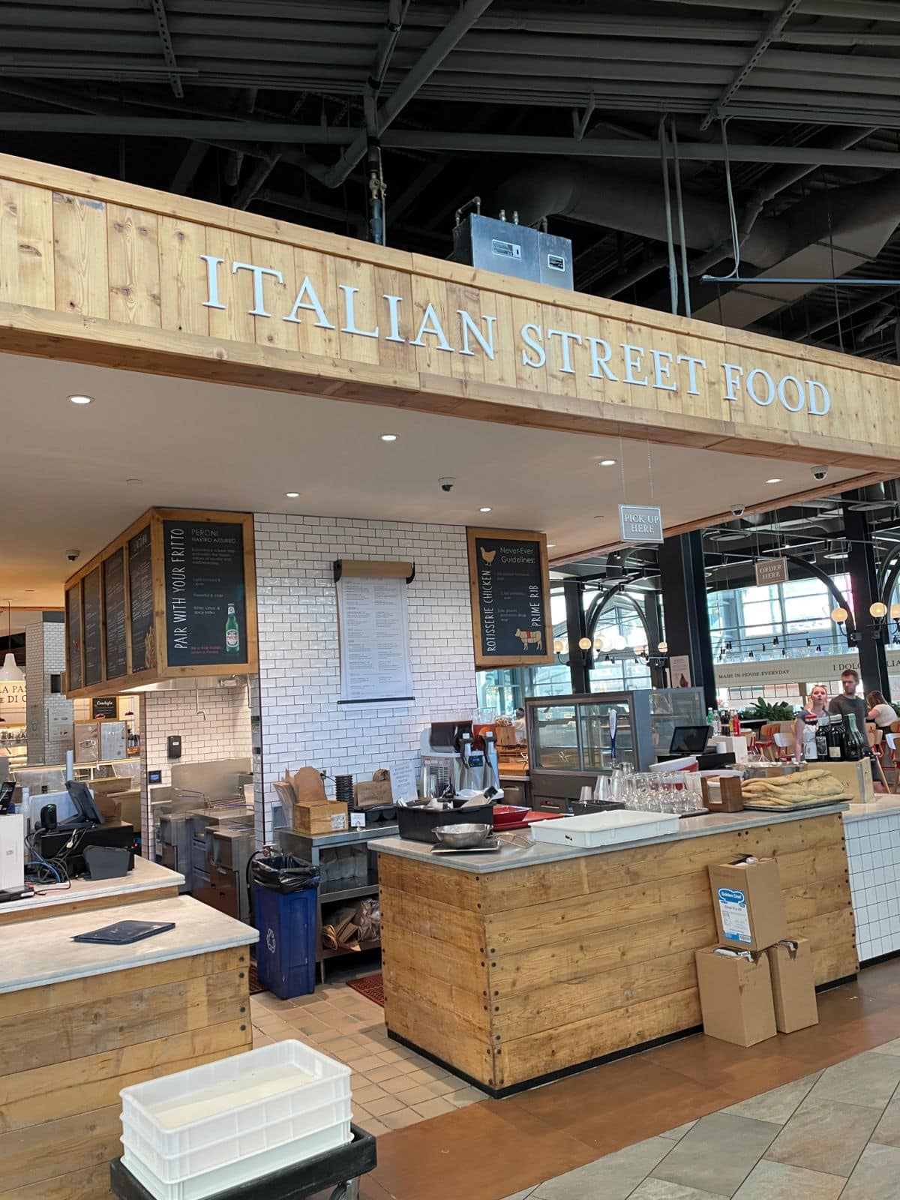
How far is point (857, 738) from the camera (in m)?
5.938
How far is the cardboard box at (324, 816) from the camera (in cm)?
578.9
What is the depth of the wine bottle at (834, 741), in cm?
594.1
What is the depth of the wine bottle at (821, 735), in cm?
601.6
